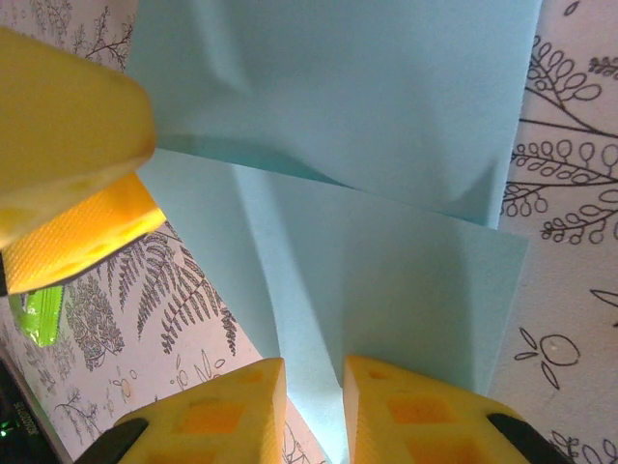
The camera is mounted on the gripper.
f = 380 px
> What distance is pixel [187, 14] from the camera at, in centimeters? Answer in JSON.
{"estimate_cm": 11.5}
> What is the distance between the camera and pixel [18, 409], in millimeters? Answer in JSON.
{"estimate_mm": 312}
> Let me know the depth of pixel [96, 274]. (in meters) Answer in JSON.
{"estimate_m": 0.192}
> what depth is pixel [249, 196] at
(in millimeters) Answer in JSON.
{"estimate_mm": 106}
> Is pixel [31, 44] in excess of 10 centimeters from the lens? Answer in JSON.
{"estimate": false}
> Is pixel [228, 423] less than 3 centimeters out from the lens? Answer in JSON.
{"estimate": false}
